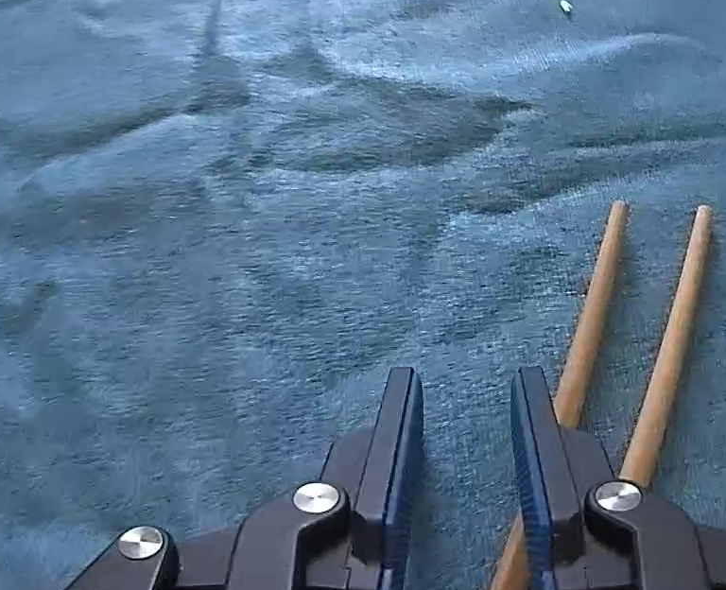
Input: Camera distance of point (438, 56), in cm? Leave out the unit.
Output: 17.9
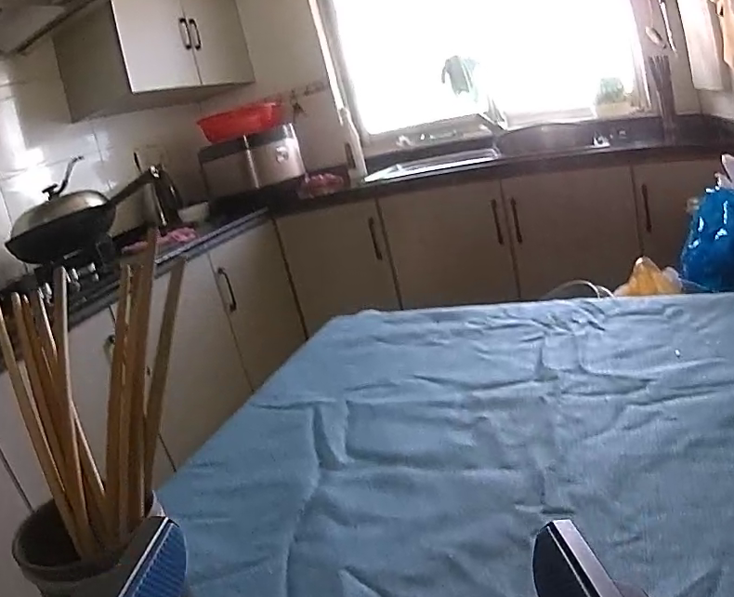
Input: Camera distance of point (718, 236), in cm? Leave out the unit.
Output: 73.2
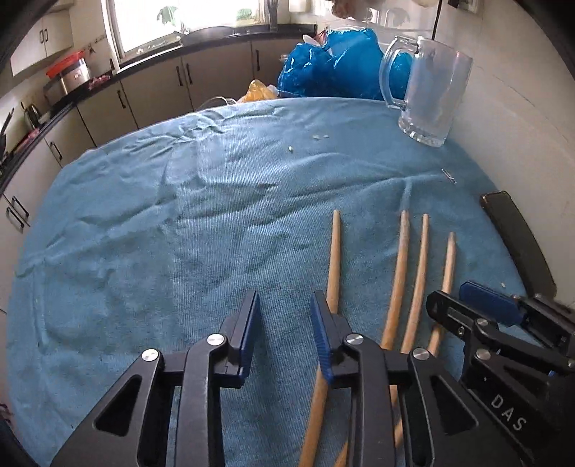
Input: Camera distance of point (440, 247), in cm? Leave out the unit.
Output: 14.9
